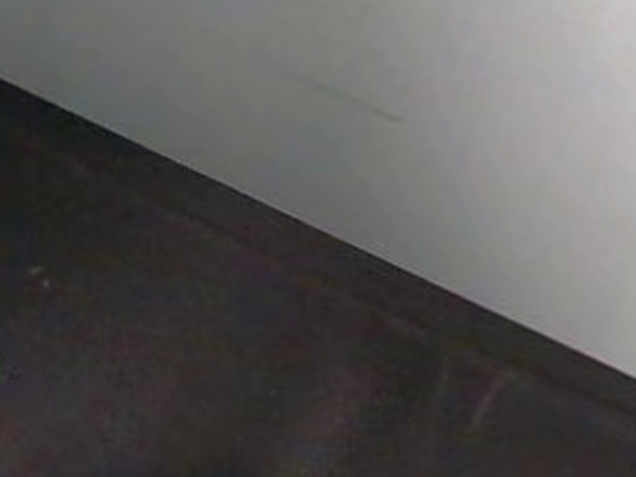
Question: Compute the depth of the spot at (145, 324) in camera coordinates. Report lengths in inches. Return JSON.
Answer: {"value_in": 14.2}

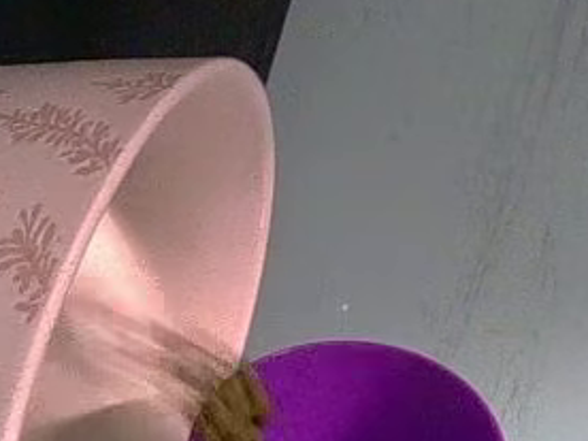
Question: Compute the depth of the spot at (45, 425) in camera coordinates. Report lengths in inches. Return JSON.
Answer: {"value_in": 8.9}

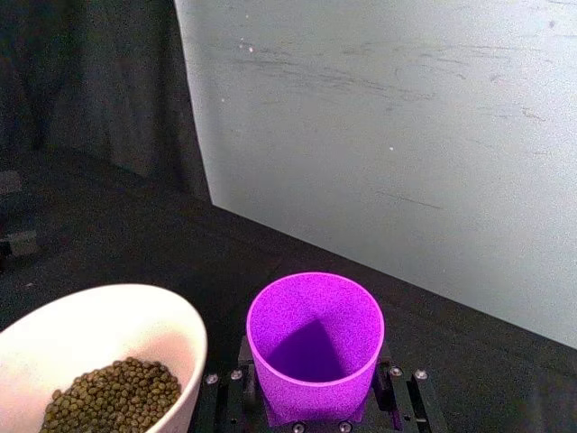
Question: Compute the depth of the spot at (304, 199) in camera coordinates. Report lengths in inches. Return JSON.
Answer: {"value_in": 31.9}

